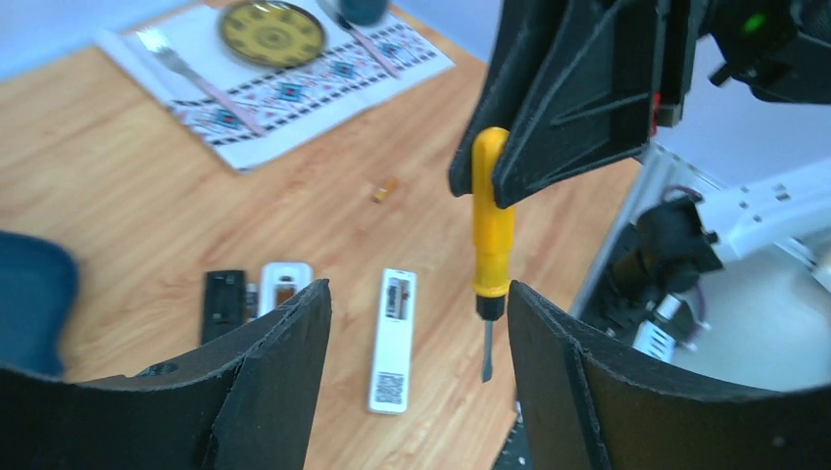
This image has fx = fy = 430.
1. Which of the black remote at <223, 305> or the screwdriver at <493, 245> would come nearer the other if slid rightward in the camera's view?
The black remote.
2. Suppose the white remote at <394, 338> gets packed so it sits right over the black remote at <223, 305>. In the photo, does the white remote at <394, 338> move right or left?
Left.
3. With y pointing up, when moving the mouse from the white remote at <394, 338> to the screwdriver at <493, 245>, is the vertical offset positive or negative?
Positive.
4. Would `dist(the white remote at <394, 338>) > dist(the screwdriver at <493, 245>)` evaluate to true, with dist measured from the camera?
Yes.
